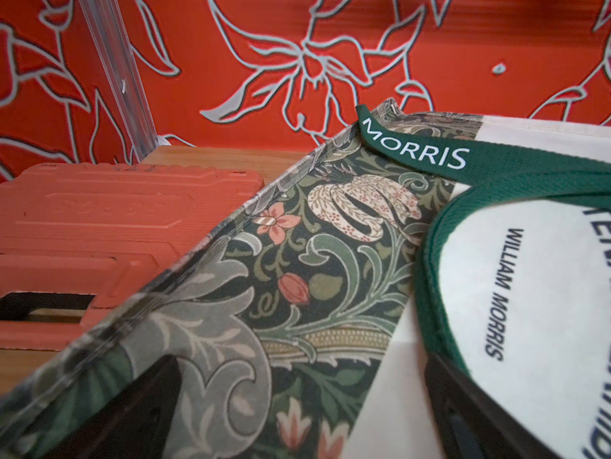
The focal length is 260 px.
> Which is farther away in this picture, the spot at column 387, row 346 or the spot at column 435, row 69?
Looks like the spot at column 435, row 69.
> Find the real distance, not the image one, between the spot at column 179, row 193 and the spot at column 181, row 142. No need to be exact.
Around 302 mm.
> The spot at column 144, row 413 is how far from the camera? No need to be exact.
That's 73 mm.
